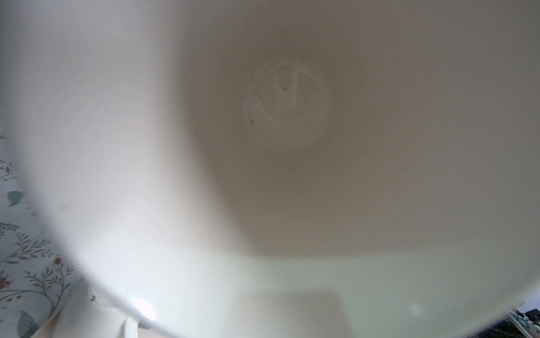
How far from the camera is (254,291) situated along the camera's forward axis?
5.0cm

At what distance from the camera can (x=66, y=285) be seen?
0.256 meters

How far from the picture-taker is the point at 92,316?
0.185m

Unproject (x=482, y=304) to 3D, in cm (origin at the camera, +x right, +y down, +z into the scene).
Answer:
(3.7, 2.2, 3.3)

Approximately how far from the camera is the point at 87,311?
0.184m

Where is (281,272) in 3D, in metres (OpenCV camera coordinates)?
(0.003, 0.027, 0.054)

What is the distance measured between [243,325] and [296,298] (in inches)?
0.68

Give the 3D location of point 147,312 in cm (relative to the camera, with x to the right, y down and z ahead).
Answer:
(-2.7, 2.9, 4.1)

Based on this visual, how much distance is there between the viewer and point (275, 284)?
0.053m

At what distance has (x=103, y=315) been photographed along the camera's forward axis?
0.610 feet

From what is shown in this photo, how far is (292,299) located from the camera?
0.061 m

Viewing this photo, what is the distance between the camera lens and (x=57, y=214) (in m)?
0.039

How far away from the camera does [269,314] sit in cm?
6.2
